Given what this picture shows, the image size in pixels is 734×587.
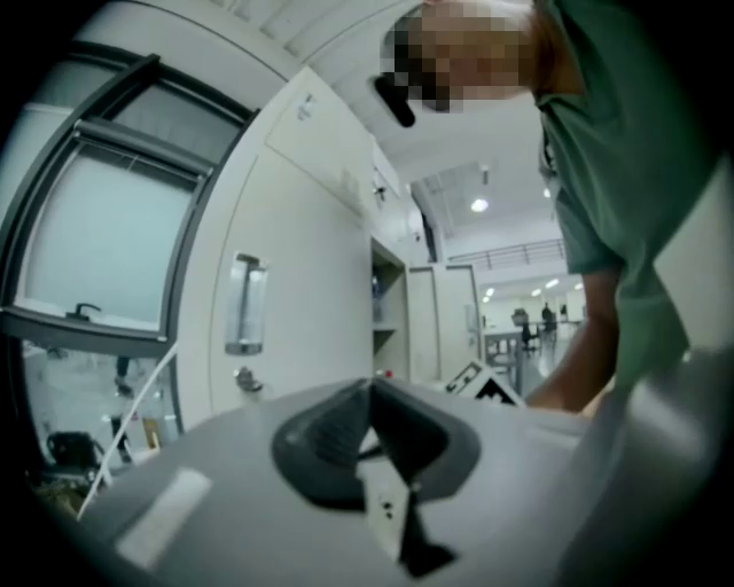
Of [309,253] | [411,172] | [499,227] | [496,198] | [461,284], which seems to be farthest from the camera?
[499,227]

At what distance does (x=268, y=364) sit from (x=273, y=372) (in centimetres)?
1.1

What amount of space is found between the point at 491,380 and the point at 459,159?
187.1 centimetres

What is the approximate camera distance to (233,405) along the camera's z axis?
5.10 inches

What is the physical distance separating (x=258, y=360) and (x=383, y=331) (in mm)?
503

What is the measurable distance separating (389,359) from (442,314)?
24.5 centimetres

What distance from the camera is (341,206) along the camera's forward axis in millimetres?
326

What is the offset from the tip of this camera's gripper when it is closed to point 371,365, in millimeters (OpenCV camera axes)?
(-1, 97, 233)

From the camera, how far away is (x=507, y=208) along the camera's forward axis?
4.586 metres

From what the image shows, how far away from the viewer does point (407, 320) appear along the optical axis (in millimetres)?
587

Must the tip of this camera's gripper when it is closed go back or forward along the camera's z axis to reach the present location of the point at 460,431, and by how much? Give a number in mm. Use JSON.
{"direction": "back", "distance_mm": 65}

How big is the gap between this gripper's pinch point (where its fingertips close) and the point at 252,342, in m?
0.142

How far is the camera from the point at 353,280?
13.12 inches

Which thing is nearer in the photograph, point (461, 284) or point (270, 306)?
point (270, 306)

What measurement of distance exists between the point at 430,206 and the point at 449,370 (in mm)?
5383

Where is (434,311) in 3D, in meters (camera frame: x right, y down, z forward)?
(0.226, 0.063, 0.566)

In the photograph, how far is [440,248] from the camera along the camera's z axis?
574.0cm

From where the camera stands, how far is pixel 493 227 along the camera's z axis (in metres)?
5.322

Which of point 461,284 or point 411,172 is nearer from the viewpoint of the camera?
point 461,284

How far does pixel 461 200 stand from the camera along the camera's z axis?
462.9 cm

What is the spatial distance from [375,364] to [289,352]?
48.4 cm

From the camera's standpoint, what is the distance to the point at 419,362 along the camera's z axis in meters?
0.549

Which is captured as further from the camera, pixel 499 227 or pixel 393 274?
pixel 499 227

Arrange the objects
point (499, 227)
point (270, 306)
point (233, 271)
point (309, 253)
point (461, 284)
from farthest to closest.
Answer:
point (499, 227) > point (461, 284) > point (309, 253) > point (270, 306) > point (233, 271)

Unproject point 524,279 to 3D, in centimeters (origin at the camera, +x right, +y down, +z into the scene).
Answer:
(539.6, -47.5, 475.0)

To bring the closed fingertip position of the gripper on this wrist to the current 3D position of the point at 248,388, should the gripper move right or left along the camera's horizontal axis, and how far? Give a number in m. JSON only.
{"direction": "left", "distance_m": 0.133}

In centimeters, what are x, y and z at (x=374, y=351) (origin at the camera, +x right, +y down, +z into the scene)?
(2.5, 22.1, 63.4)
